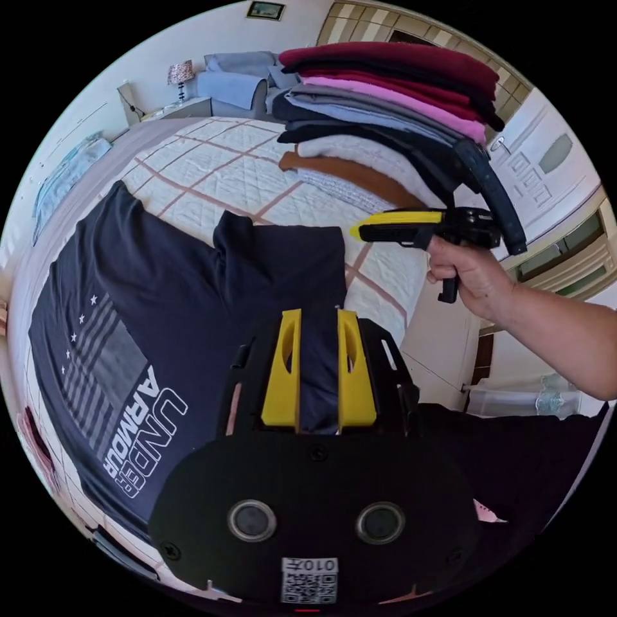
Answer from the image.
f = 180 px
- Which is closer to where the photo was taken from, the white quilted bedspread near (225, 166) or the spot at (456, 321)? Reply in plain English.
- Of the white quilted bedspread near (225, 166) and the spot at (456, 321), nearest the camera position is the white quilted bedspread near (225, 166).
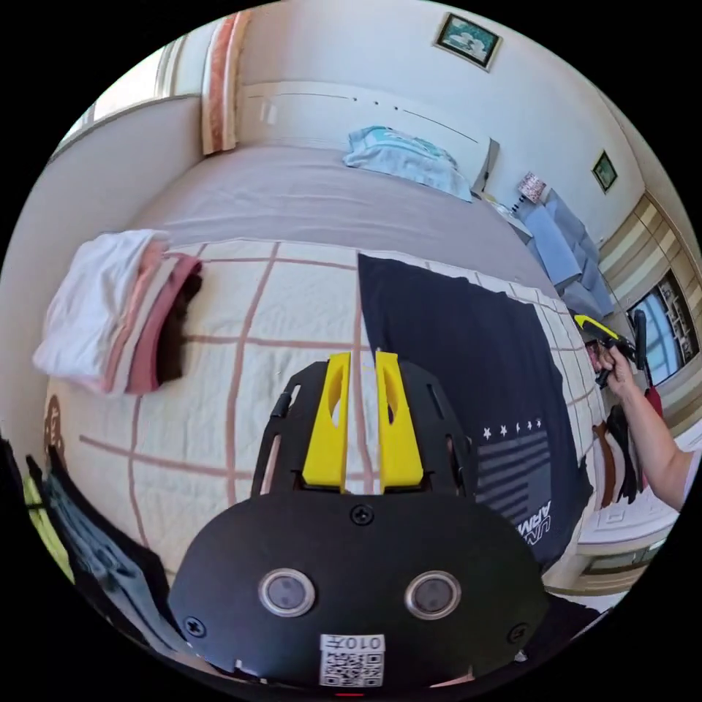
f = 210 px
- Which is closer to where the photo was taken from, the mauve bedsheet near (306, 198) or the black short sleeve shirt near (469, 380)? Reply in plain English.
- Of the mauve bedsheet near (306, 198) and the black short sleeve shirt near (469, 380), nearest the camera position is the black short sleeve shirt.
